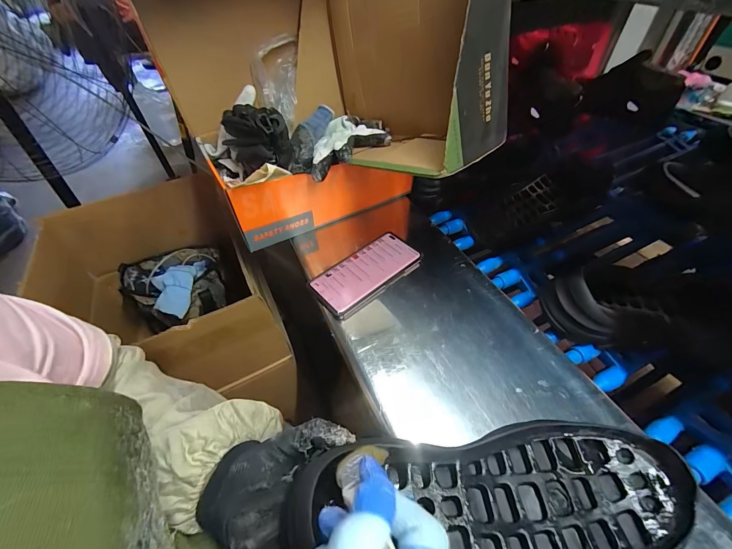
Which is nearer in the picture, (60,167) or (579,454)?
(579,454)

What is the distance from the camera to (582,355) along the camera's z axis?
0.405 m

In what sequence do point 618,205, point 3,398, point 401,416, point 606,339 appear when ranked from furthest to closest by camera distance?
point 618,205 → point 606,339 → point 401,416 → point 3,398

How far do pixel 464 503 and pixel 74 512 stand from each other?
25.1cm

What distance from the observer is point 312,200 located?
1.681 ft

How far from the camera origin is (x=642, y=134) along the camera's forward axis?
33.89 inches

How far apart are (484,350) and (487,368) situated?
2.4 cm

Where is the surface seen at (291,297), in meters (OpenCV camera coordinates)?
(-0.240, 0.073, 1.022)

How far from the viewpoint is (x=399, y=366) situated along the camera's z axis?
1.227 ft

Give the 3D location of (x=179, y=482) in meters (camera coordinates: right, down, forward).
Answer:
(-0.156, 0.174, 0.266)

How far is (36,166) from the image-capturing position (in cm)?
87.1

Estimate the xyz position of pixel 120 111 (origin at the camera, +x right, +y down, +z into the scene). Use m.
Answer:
(-0.624, -0.416, 0.810)

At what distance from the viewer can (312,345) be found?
1.098 metres

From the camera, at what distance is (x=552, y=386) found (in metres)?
0.352

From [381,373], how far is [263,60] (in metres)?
0.540

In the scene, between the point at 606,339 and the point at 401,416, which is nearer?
the point at 401,416

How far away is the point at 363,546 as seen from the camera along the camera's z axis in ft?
0.483

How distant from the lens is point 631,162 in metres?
0.768

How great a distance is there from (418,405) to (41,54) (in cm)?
106.5

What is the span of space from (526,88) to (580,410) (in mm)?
882

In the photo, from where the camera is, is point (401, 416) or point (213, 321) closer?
point (401, 416)

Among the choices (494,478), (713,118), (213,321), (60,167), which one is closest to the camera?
(494,478)

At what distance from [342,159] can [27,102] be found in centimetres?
92.1
